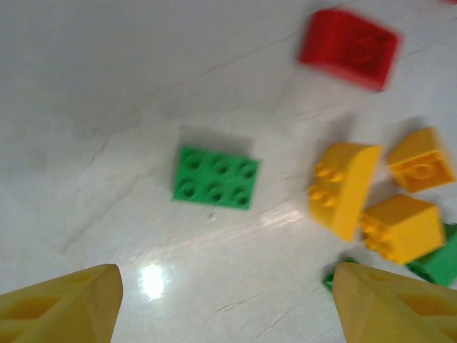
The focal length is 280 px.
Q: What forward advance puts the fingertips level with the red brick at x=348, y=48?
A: Something like 11.2 centimeters.
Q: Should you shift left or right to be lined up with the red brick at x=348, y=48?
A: Pretty sure it's right.
